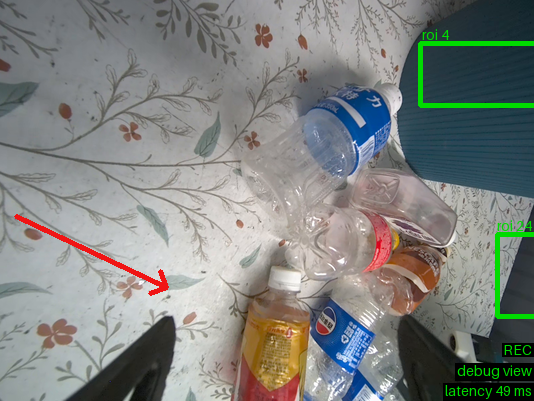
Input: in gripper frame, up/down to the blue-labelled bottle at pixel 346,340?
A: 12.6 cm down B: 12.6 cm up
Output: A
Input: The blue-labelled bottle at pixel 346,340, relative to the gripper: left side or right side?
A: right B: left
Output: A
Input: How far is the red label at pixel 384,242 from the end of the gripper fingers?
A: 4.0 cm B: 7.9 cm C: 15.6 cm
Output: C
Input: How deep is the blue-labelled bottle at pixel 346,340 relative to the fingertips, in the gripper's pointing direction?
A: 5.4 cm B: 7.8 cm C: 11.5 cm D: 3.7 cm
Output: B
